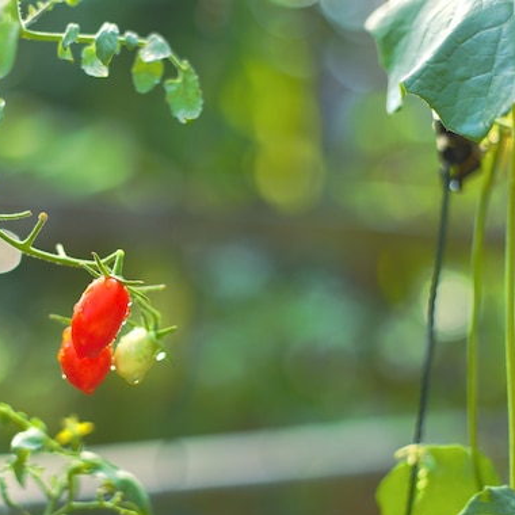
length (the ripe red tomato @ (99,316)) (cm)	3.4
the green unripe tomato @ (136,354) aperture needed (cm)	1.7
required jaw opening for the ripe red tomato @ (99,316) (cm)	2.0
